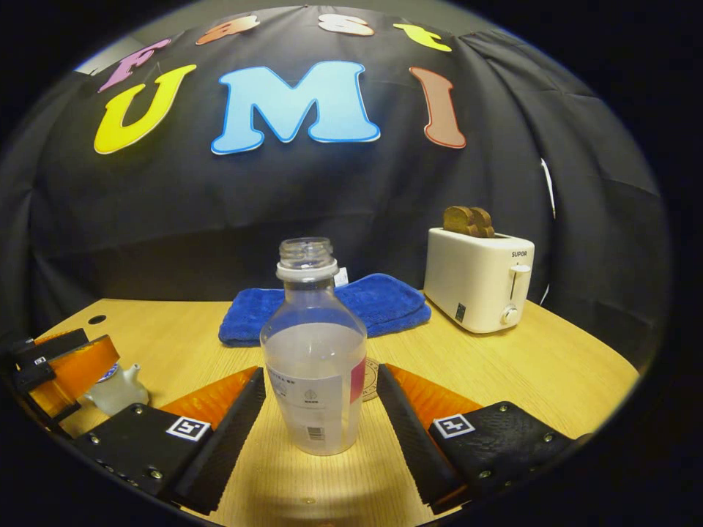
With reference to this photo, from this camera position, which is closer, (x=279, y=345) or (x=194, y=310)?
(x=279, y=345)

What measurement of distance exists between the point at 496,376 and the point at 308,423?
24.8cm

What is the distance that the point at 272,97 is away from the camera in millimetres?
360

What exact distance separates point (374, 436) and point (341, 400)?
0.112m

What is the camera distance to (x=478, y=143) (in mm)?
502

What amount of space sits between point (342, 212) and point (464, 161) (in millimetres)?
375

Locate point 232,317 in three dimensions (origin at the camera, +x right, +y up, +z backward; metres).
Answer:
(-0.185, -0.097, -0.320)

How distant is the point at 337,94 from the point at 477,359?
0.625m

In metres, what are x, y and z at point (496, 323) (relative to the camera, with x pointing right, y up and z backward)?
(0.234, -0.102, -0.304)

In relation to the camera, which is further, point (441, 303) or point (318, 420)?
point (441, 303)

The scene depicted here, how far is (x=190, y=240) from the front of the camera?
0.401 m

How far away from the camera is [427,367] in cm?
25.9

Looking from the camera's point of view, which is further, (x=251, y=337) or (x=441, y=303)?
(x=441, y=303)

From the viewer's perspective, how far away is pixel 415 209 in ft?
1.638

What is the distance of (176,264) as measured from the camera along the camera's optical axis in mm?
408

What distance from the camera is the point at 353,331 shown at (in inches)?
4.17

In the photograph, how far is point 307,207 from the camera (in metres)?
0.443
